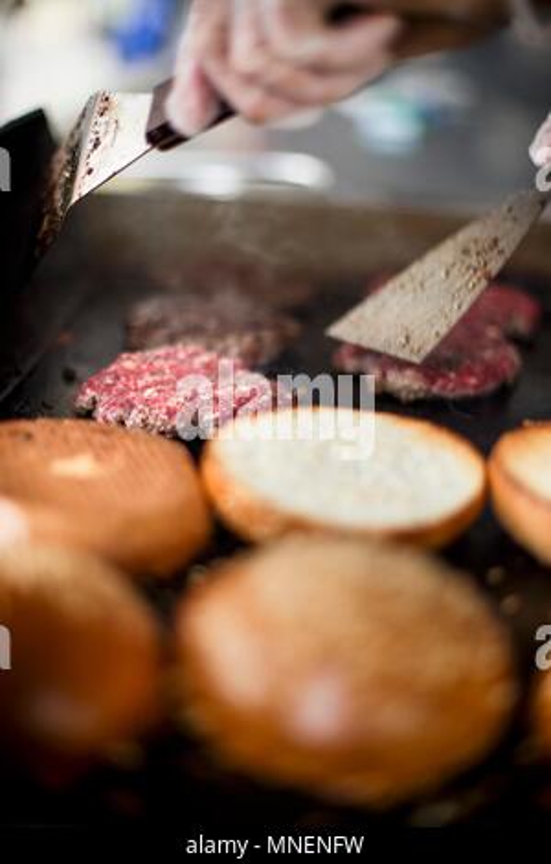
Query: Which one is deeper in the image, the golden brown bun at (344, 668) or the metal spatula at (105, 149)?
Result: the metal spatula
Query: How far does the camera sit from the ground beef patty at (177, 392)?
Result: around 81.8 centimetres
Query: Find the depth of the spot at pixel (441, 519).
Result: around 67.7 centimetres
Query: The spot at pixel (281, 616) vs the spot at pixel (120, 227), which is nearer the lens?
Result: the spot at pixel (281, 616)
Query: Report the depth value at the spot at pixel (298, 576).
Result: around 61.4 centimetres
